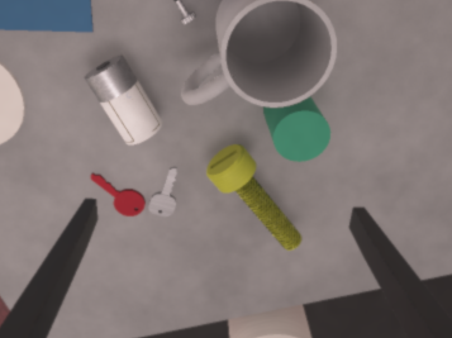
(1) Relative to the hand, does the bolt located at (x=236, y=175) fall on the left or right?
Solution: right
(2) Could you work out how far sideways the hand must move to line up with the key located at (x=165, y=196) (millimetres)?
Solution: left 42 mm
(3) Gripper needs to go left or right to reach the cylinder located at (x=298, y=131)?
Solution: right
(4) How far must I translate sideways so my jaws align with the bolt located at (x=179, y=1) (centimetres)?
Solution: left 2.6 cm
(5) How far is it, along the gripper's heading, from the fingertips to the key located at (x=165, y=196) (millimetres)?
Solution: 184 mm
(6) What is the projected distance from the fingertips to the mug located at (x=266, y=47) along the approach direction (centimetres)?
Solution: 18.2 cm
